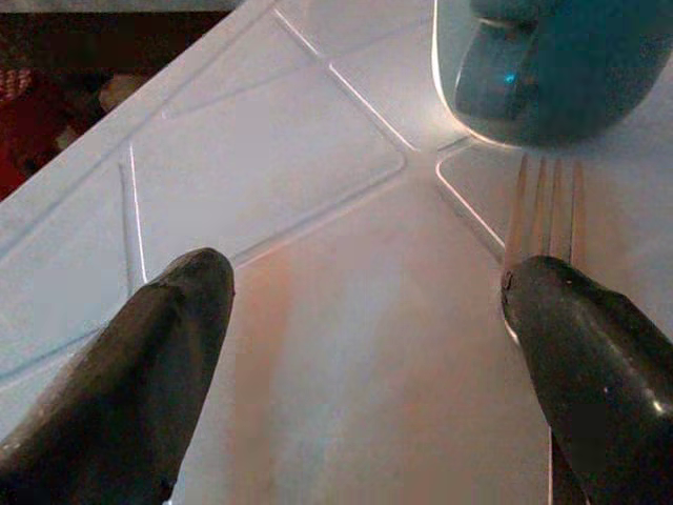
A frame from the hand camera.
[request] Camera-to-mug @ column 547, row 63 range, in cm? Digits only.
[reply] 10.9
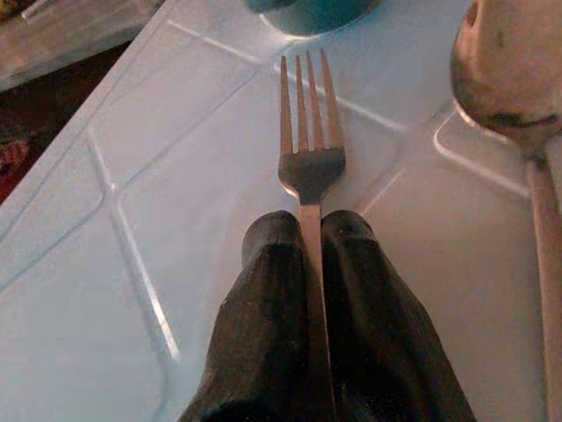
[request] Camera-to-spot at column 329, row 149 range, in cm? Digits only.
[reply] 12.1
